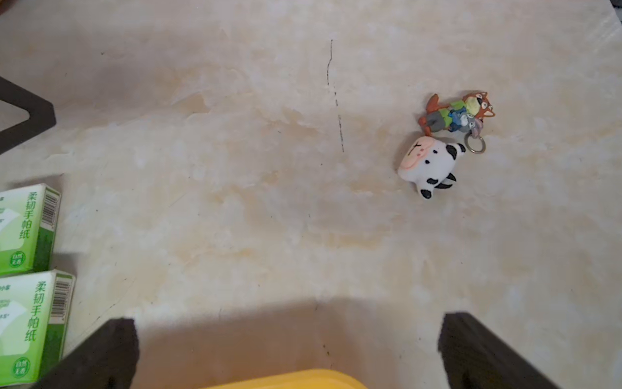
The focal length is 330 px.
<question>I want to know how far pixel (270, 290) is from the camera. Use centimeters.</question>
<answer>30.4 centimeters.</answer>
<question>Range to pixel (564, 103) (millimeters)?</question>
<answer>401 millimeters.</answer>
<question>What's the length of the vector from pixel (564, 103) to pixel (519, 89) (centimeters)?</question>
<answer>4.9 centimeters.</answer>
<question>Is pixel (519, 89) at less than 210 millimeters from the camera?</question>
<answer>Nope.</answer>
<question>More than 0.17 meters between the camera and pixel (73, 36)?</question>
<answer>Yep.</answer>
